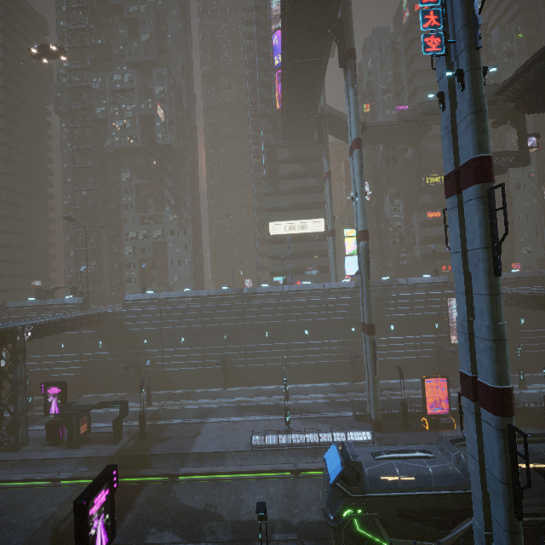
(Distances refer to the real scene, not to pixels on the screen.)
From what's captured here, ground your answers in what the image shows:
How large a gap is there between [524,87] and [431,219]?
27.8 metres

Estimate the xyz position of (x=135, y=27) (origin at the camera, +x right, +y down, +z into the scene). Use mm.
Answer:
(-28417, -50902, 56656)

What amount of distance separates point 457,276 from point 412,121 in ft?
121

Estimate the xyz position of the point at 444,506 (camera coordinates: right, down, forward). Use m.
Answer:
(9.01, 12.22, 14.24)

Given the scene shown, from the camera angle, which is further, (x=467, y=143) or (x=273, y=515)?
(x=273, y=515)

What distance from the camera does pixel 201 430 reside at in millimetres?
27922

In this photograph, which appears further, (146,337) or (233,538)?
(146,337)

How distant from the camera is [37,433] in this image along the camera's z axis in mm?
29203

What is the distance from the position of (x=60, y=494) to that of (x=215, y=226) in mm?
65460

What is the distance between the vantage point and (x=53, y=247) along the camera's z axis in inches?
2616

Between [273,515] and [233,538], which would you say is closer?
[233,538]

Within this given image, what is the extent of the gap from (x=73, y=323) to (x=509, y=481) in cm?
4082

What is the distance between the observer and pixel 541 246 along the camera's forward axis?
50281 millimetres

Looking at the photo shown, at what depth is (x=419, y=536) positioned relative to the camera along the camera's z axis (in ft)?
47.1

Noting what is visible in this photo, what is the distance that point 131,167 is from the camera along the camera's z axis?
55031 millimetres

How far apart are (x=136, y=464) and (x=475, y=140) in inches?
1287

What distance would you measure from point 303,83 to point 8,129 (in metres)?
62.9

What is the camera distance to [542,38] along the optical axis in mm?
52875

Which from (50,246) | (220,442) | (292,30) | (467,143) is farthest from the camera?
(50,246)

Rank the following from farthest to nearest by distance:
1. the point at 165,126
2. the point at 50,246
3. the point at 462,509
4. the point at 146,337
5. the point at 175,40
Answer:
the point at 50,246
the point at 175,40
the point at 165,126
the point at 146,337
the point at 462,509

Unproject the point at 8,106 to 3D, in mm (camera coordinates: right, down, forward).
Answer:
(-56550, -35721, 58469)

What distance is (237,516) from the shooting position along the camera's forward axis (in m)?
18.6

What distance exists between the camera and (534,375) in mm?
36750
